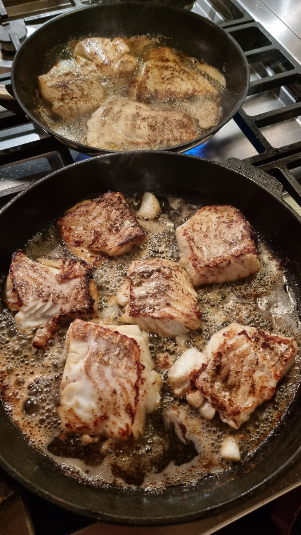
Please determine how far apart the black skillet handle @ (x=256, y=176) and the seared fish fillet @ (x=236, y=371) are. (in millimetres) Use a full sentence.
The distance from the black skillet handle @ (x=256, y=176) to the seared fish fillet @ (x=236, y=371) is 194 mm.
How far away from the viewer does the pan interior @ (x=126, y=26) sit? (in millimetres) Use a full sentence.
The camera is separated from the pan interior @ (x=126, y=26) by 622 mm.
Estimate the distance that separates the surface at (x=189, y=251) and the pan interior @ (x=126, y=26). (in millimetres) Use a full sentence.
Going straight from the surface at (x=189, y=251) to the pan interior @ (x=126, y=26) covers 359 mm.
The seared fish fillet @ (x=236, y=371) vs the black skillet handle @ (x=256, y=176): is the first one nearer the camera? (Y/N)
Y
How far does the surface at (x=245, y=340) lie from the point of view of this shot? (in millimetres) Use a full sentence.
In camera coordinates, the surface at (x=245, y=340) has a depth of 394 mm.
